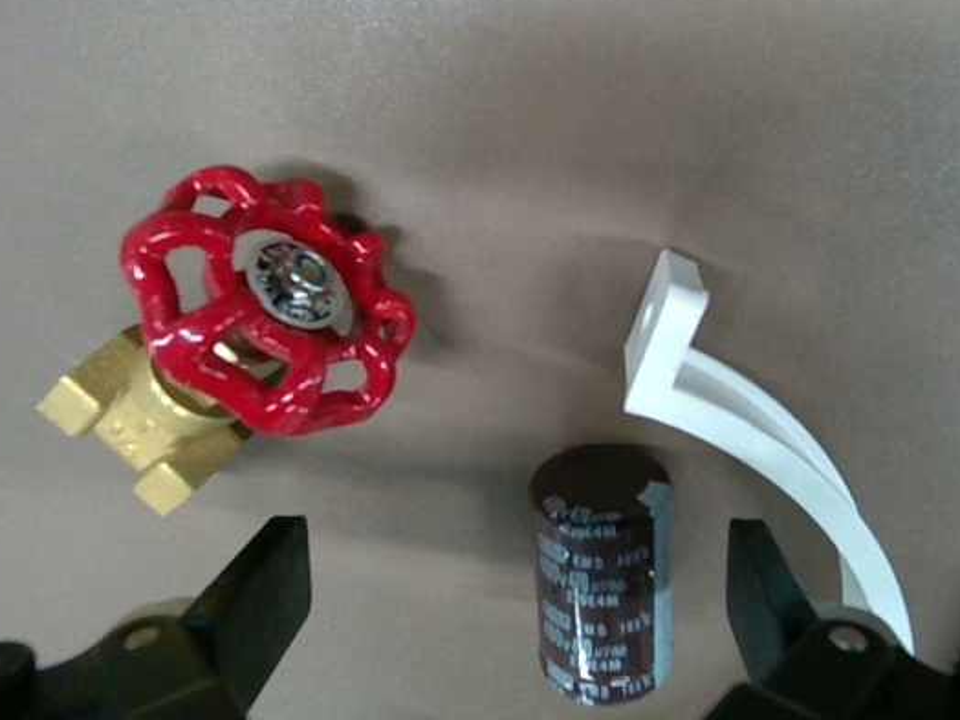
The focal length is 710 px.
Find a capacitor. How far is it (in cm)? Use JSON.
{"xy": [600, 499], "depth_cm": 14.1}
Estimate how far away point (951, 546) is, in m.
0.166
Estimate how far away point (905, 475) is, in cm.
16.1
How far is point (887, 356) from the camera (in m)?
0.152
